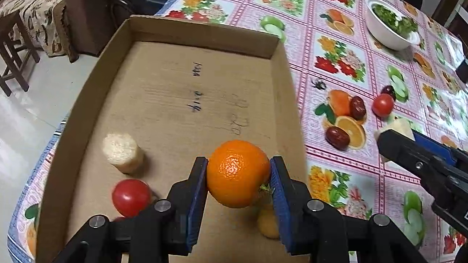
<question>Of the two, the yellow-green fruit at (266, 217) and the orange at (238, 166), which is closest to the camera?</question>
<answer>The orange.</answer>
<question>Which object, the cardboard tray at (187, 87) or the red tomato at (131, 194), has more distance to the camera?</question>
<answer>The cardboard tray.</answer>
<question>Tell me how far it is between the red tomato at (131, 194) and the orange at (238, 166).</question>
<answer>9 cm.</answer>
